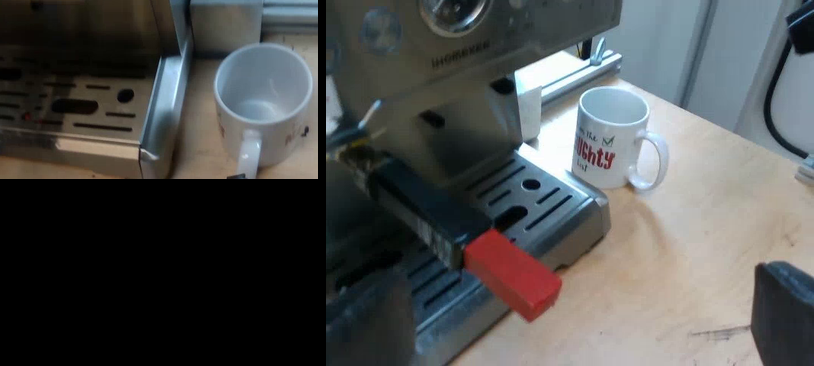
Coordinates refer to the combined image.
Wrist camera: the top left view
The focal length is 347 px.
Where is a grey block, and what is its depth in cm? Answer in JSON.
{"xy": [225, 18], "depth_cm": 38.6}
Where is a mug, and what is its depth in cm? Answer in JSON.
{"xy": [265, 101], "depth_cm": 38.1}
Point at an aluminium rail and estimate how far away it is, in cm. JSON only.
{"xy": [296, 15], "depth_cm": 40.3}
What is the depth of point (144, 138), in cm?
34.6
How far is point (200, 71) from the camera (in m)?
0.439
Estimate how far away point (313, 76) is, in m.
0.402
